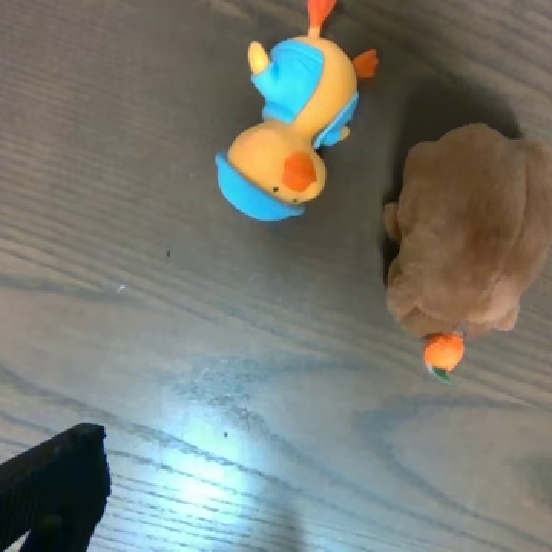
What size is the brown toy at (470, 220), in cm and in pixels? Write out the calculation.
True size ≈ 10.6 cm
Opposite edges: (420, 334), (507, 138)
Apparent size = √((507 − 420)² + (334 − 138)²) = 214 px
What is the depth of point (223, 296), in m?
0.293
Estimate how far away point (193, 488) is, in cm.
28.8
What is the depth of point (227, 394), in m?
0.291
